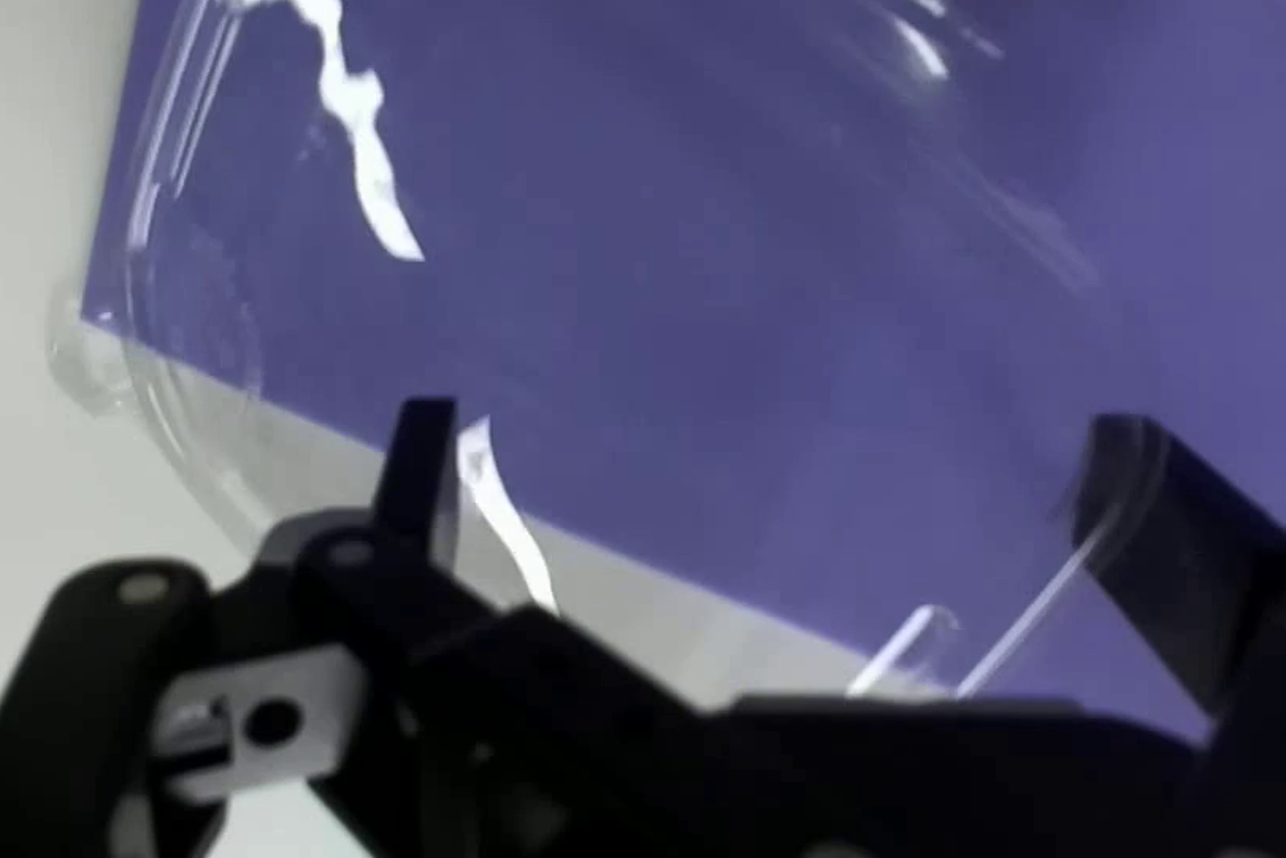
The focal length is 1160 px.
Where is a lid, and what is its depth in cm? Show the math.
Position in the image: (562, 180)
Endpoints: (162, 71), (1116, 322)
Size in the image = sqrt((1116 - 162)^2 + (322 - 71)^2) = 986 px
Real size: about 18.8 cm
Depth = focal length * real size / size in the image = 1160 * 18.8 / 986 = 22.1 cm
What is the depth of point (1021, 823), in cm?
8.5
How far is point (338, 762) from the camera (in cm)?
11.6
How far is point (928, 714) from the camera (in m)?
0.10
